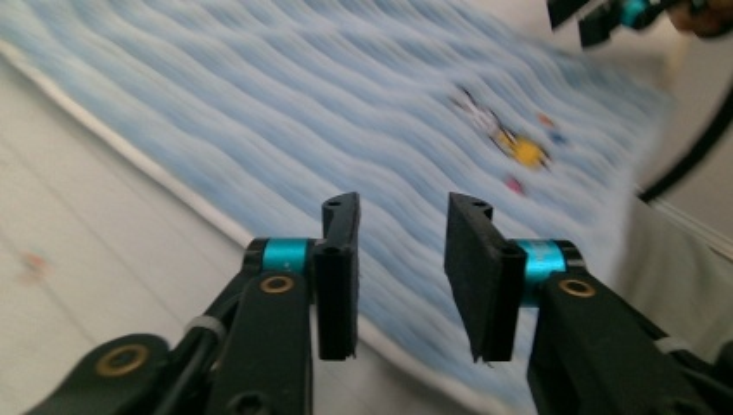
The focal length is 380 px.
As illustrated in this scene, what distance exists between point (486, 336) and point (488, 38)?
252 millimetres

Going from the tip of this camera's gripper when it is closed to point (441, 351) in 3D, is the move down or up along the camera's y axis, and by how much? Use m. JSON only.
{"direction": "down", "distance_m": 0.041}

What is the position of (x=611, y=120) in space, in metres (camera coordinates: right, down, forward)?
(0.151, -0.054, 0.230)

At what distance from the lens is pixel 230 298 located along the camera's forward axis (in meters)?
0.071

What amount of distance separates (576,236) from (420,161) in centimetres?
7.7

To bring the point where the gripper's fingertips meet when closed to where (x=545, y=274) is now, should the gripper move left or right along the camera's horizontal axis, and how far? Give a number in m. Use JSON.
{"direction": "right", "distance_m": 0.025}

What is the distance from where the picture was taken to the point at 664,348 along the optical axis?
0.194ft

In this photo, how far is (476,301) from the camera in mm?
78

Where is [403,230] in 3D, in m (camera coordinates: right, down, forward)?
(0.015, 0.009, 0.153)

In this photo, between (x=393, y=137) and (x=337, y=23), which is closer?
(x=393, y=137)

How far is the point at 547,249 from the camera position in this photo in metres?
0.076

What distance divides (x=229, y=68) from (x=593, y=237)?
0.198 metres

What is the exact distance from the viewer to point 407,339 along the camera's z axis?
126mm

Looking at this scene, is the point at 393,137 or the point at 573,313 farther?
the point at 393,137

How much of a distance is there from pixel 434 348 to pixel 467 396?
17mm

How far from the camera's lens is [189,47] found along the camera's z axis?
20.3 cm

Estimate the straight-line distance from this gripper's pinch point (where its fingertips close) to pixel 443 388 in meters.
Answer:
0.052

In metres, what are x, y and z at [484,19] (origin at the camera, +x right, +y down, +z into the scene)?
(0.091, -0.144, 0.286)

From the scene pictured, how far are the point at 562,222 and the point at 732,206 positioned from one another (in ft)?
2.849

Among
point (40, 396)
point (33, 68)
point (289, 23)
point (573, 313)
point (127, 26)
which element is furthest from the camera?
point (289, 23)

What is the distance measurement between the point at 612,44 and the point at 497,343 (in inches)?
12.78

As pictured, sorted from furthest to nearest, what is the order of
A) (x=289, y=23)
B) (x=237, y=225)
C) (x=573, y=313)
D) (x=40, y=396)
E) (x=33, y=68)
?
(x=289, y=23), (x=33, y=68), (x=237, y=225), (x=40, y=396), (x=573, y=313)

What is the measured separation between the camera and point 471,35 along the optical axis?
0.878ft

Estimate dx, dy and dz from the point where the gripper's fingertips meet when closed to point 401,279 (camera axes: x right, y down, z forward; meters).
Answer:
(0.004, 0.019, 0.026)

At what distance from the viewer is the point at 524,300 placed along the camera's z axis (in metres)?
0.074

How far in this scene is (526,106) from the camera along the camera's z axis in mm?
224

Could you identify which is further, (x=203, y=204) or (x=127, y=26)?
(x=127, y=26)
